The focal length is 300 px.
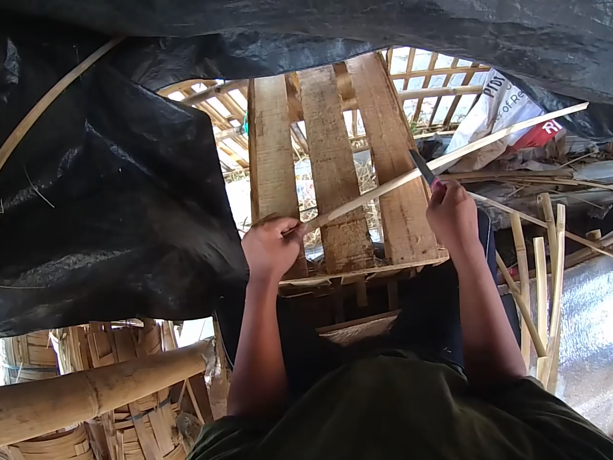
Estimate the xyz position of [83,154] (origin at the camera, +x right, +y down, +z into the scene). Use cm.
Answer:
(-65.1, -22.2, 66.2)

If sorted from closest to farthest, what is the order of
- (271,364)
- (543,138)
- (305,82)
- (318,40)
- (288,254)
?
1. (271,364)
2. (288,254)
3. (318,40)
4. (305,82)
5. (543,138)

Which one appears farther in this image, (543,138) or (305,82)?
(543,138)

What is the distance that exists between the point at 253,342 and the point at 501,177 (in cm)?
120.3

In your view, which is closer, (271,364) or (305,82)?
(271,364)

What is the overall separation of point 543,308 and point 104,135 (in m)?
1.302

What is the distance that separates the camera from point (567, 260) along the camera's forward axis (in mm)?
545

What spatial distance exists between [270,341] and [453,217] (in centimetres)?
32.6

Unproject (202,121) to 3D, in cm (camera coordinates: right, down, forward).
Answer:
(-31.0, -32.1, 79.9)

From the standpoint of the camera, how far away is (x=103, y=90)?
2.023 ft

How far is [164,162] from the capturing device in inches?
33.54

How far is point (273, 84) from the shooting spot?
64.6 cm

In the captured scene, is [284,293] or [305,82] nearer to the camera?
[305,82]

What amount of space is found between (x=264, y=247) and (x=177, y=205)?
56.1cm

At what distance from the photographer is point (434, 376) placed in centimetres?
32.6

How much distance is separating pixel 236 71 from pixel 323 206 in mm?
408

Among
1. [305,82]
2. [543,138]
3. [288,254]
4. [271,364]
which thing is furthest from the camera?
[543,138]

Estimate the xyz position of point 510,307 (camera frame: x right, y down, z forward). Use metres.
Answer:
(0.481, 0.182, 0.564)

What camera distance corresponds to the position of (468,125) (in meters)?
0.941

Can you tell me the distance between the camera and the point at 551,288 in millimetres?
545

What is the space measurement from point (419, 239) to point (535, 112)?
2.291 ft

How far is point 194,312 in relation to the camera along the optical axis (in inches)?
32.01

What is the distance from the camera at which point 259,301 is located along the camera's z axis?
0.445 metres
